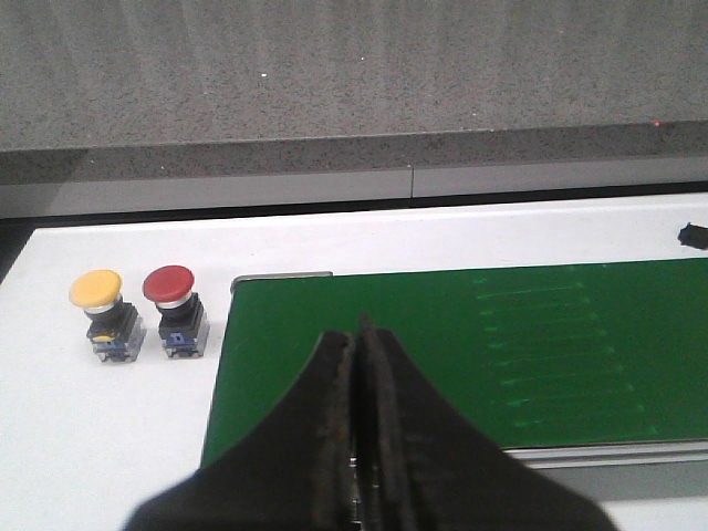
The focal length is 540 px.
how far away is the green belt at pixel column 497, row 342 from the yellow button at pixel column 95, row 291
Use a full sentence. The Euclidean distance from the yellow button at pixel column 95, row 291 to the green belt at pixel column 497, row 342 measures 299 millimetres.
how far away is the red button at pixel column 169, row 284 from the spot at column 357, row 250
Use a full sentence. The Euclidean distance from the spot at column 357, row 250 to the red button at pixel column 169, row 284 measures 200 millimetres.
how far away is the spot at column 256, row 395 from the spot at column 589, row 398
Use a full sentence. The Euclidean distance from the spot at column 589, row 398 to the spot at column 256, row 395 measures 208 millimetres.
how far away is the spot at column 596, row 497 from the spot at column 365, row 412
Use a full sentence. The Euclidean distance from the spot at column 365, row 412 to the spot at column 596, row 497 measures 316 millimetres.
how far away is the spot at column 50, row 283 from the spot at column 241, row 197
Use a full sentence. The Euclidean distance from the spot at column 241, row 197 to the spot at column 50, row 283 measures 204 millimetres.
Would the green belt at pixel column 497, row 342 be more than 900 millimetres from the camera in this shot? nope
